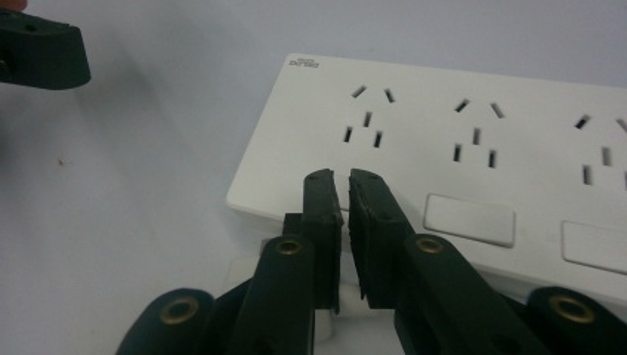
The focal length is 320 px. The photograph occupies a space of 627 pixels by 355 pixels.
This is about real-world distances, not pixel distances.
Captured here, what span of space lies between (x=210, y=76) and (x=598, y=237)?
0.200 metres

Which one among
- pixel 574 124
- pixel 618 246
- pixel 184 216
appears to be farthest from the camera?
pixel 184 216

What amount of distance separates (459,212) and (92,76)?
24.0 cm

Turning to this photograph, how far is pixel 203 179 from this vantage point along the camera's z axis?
167 mm

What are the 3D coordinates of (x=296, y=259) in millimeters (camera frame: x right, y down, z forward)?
(-3, 17, 65)

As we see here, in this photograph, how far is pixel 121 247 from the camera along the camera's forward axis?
15.6cm

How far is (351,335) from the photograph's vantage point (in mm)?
124

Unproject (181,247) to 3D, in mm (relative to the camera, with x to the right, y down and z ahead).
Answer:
(-62, 33, 152)

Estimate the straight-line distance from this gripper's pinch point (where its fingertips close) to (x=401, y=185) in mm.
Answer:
27

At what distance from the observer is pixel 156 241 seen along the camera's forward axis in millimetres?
155

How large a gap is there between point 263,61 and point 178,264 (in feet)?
0.414

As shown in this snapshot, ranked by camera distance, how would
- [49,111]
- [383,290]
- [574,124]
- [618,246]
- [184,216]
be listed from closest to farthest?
[383,290] < [618,246] < [574,124] < [184,216] < [49,111]

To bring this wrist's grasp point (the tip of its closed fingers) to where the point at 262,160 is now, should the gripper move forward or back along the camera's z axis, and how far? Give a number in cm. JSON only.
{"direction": "forward", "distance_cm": 2.5}

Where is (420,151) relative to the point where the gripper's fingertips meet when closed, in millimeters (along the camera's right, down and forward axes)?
(34, -17, 16)

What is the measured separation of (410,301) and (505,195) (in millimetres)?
72

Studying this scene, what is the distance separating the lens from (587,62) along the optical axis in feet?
0.534

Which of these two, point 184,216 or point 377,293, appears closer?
point 377,293

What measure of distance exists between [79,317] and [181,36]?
17.8cm

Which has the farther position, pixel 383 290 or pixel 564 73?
pixel 564 73

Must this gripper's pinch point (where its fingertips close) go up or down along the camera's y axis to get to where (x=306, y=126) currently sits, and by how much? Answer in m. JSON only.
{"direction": "up", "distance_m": 0.029}

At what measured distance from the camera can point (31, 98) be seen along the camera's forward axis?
0.215m

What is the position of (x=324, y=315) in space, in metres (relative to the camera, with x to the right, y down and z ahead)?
(0.003, 0.040, 0.093)

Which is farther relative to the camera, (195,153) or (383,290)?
(195,153)

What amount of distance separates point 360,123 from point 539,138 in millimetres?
69

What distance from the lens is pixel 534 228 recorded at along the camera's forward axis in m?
0.109

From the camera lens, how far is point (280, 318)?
51 millimetres

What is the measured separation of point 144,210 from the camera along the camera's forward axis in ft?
0.537
